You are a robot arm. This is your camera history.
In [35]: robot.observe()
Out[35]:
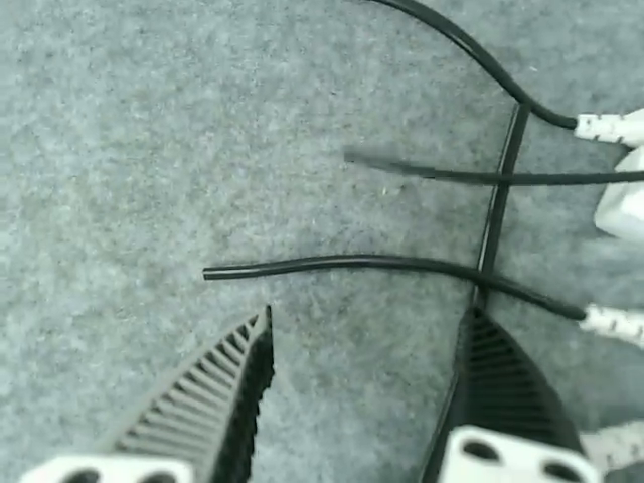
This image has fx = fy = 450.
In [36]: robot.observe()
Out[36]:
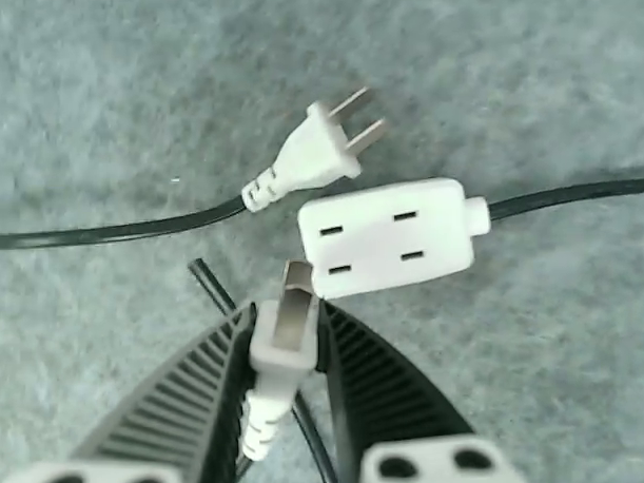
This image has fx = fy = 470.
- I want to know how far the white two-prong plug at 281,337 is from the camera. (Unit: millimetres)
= 109
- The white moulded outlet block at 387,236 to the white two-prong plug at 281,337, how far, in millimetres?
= 52
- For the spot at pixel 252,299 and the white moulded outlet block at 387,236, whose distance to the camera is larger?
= spot at pixel 252,299
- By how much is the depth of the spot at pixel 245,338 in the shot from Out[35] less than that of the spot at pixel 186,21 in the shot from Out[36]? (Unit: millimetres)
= 44
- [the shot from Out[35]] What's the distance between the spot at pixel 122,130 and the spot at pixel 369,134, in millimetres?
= 100
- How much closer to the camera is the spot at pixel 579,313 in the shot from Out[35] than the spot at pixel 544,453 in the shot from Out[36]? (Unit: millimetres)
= 25
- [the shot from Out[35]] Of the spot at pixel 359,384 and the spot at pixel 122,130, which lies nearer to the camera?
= spot at pixel 359,384
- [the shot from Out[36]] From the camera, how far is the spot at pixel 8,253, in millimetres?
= 184
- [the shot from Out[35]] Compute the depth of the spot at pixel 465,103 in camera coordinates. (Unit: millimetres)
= 171
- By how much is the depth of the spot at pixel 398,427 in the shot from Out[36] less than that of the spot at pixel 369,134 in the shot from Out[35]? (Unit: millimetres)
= 89
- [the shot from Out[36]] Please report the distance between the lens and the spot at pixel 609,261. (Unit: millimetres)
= 156
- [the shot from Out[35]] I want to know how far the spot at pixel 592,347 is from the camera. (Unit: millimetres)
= 148
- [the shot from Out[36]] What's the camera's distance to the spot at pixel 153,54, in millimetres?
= 158
